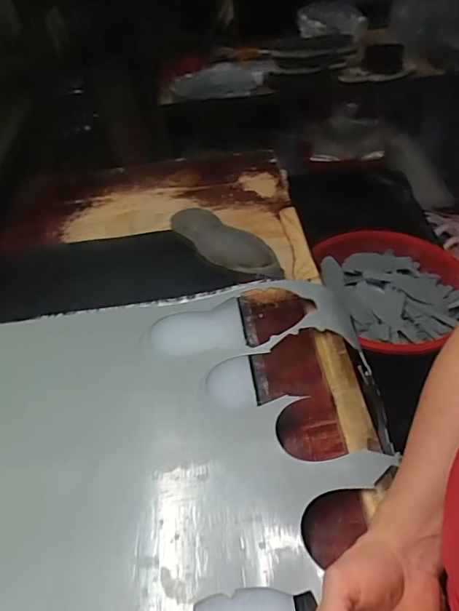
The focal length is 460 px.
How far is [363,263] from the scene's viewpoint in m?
1.146

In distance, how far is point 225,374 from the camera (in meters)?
0.530

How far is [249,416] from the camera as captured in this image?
1.607 ft

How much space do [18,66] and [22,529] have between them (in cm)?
86.2

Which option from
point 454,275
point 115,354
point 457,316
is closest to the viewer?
point 115,354

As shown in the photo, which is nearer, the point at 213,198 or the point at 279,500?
the point at 279,500

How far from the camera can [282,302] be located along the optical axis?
2.076 ft

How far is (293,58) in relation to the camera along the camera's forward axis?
131.5cm

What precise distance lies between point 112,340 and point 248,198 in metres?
0.376

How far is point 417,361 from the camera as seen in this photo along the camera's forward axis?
0.926 meters

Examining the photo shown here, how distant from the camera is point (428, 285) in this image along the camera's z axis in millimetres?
1053

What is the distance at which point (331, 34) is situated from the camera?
1.459m

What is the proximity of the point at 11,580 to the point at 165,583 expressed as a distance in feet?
0.452

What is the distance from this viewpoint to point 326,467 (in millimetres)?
439

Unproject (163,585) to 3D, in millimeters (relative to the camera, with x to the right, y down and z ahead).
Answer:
(-54, 231, 383)

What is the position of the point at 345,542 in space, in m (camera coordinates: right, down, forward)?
(0.107, 0.217, 0.425)

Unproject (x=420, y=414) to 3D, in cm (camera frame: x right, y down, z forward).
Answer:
(15.5, 8.9, 37.6)

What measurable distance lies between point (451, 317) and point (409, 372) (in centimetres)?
19.1

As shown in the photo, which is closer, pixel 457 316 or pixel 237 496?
pixel 237 496

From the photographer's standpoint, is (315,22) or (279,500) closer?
(279,500)

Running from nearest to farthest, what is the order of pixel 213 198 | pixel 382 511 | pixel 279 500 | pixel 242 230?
pixel 382 511 < pixel 279 500 < pixel 242 230 < pixel 213 198

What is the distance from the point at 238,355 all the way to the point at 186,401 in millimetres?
81

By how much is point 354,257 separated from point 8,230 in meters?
0.789
